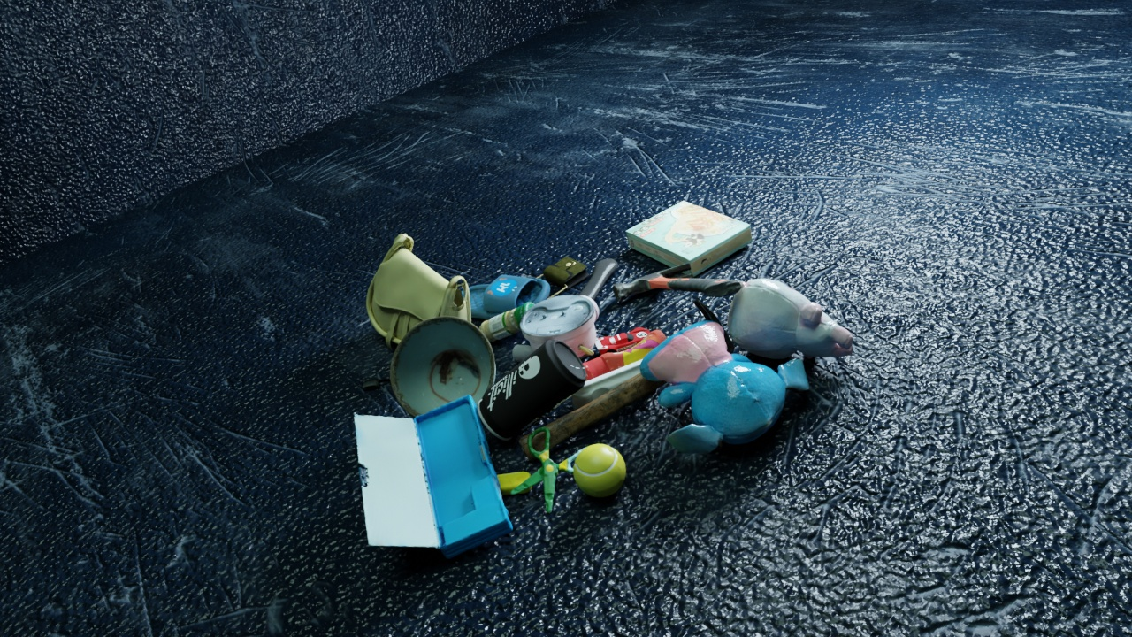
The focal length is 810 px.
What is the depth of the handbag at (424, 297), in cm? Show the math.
Edges: (399, 234), (399, 342)
Actual span across the line of sight ≈ 18.7 cm
Span in the image = 342 − 234 = 108 px
Distance from the camera = focal length × actual span ÷ span in the image = 810 × 18.7 ÷ 108 = 140.2 cm
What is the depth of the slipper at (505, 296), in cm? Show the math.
Edges: (470, 306), (548, 282)
Actual span across the line of sight ≈ 14.5 cm
Span in the image = √((548 − 470)² + (306 − 282)²) = 82 px
Distance from the camera = focal length × actual span ÷ span in the image = 810 × 14.5 ÷ 82 = 143.2 cm
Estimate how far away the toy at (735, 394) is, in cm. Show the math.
Edges: (641, 373), (805, 373)
Actual span across the line of sight ≈ 21.4 cm
Span in the image = 805 − 641 = 164 px
Distance from the camera = focal length × actual span ÷ span in the image = 810 × 21.4 ÷ 164 = 105.7 cm
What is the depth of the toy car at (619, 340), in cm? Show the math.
Edges: (595, 347), (650, 331)
Actual span across the line of sight ≈ 8.9 cm
Span in the image = √((650 − 595)² + (347 − 331)²) = 57 px
Distance from the camera = focal length × actual span ÷ span in the image = 810 × 8.9 ÷ 57 = 126.5 cm
